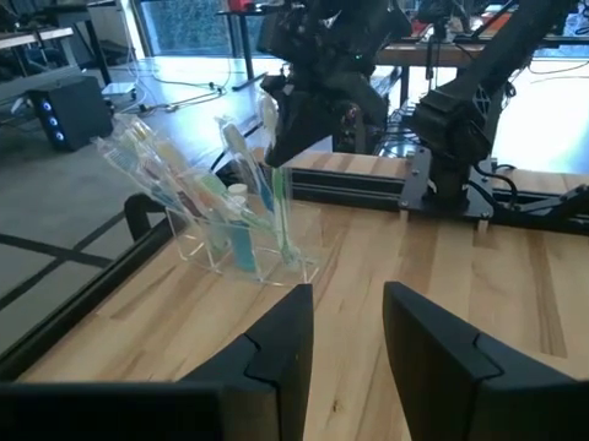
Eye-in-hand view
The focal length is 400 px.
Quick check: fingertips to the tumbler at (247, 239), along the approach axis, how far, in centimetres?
roughly 32.7 cm
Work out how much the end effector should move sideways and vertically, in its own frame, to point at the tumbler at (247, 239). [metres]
left by 0.090 m, down by 0.117 m
